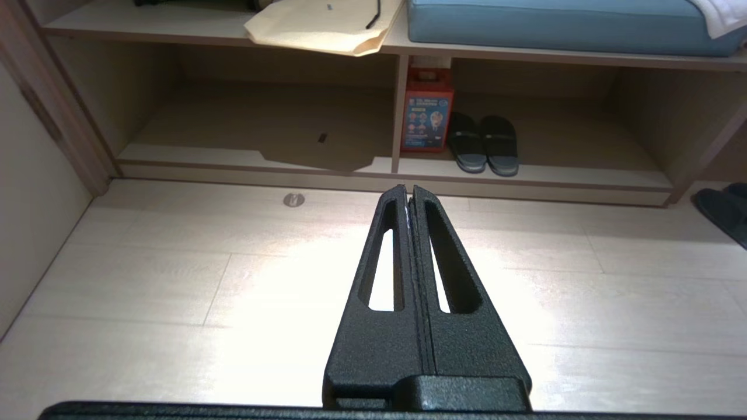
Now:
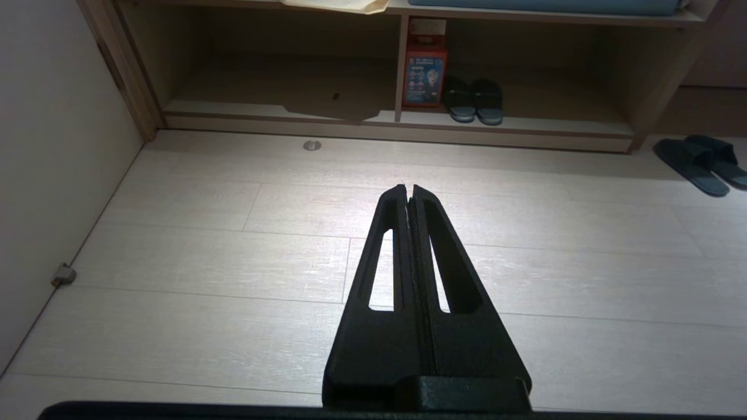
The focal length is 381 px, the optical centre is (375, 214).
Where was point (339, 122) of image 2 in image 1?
[326, 172]
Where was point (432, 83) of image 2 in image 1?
[435, 126]
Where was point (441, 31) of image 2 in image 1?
[446, 65]
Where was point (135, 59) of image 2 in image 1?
[77, 102]
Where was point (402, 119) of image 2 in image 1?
[401, 169]
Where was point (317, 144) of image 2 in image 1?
[300, 199]
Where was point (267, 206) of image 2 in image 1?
[236, 287]
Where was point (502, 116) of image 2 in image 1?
[517, 166]
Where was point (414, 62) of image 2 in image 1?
[415, 103]
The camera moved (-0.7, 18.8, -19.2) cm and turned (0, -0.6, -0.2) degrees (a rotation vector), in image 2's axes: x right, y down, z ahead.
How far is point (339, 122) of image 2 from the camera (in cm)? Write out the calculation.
Same point in image 1: (326, 172)
Lens distortion: small
Corrected for the turn = (326, 172) rotated by (0, 0.6, 0.2) degrees = (330, 172)
Shift in y = 172 − 122 = 50 px
Pixels from centre = 172 − 214 = -42 px
Depth = (focal length × move down − pixels from centre × move ahead) / shift = (381 × 18.8 − (-42) × (-19.2)) / 50 = (7162.8 − 806.4) / 50 = 6356.4 / 50 = 127.1 cm
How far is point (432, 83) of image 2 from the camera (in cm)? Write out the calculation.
Same point in image 1: (435, 126)
Lens distortion: small
Corrected for the turn = (435, 126) rotated by (0, 0.6, 0.2) degrees = (439, 126)
Shift in y = 126 − 83 = 43 px
Pixels from centre = 126 − 214 = -88 px
Depth = (focal length × move down − pixels from centre × move ahead) / shift = (381 × 18.8 − (-88) × (-19.2)) / 43 = (7162.8 − 1689.6) / 43 = 5473.2 / 43 = 127.3 cm
